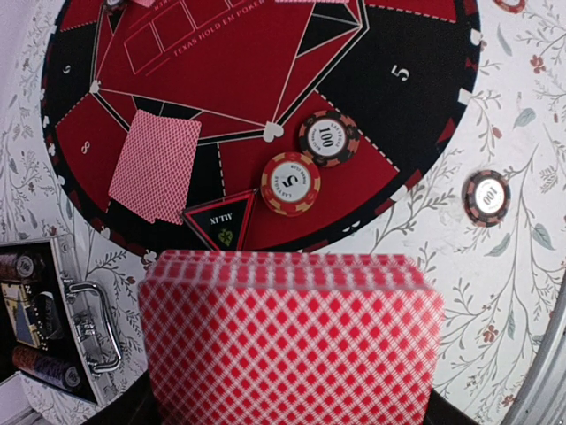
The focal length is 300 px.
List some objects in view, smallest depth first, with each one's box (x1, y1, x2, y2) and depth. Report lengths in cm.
- black poker chip: [463, 170, 511, 228]; 19.0 cm
- red poker chip: [261, 152, 321, 217]; 20.0 cm
- black poker chip: [299, 111, 361, 167]; 20.6 cm
- round poker mat: [42, 0, 479, 254]; 22.4 cm
- black triangular all-in marker: [183, 189, 257, 251]; 23.1 cm

